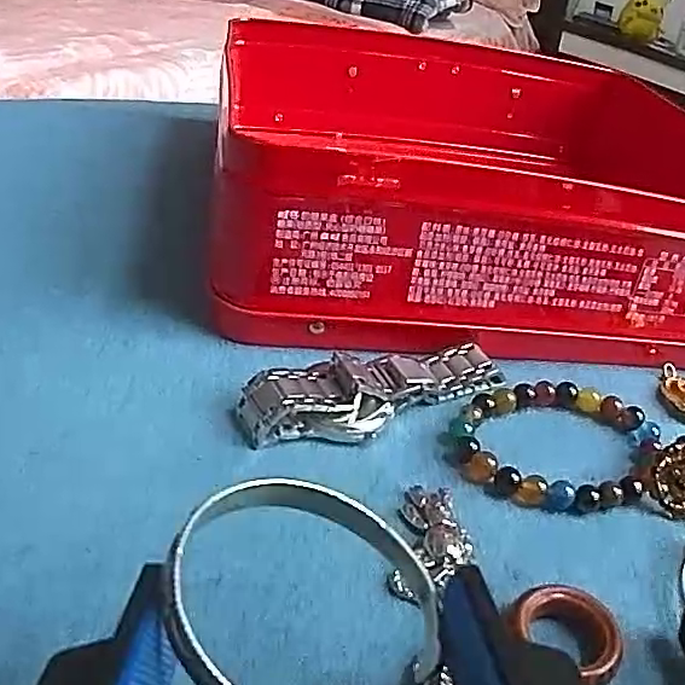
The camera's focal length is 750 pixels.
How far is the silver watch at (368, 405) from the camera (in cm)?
22.0
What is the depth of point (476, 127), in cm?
41.9
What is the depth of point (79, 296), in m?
0.249
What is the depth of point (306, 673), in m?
0.147
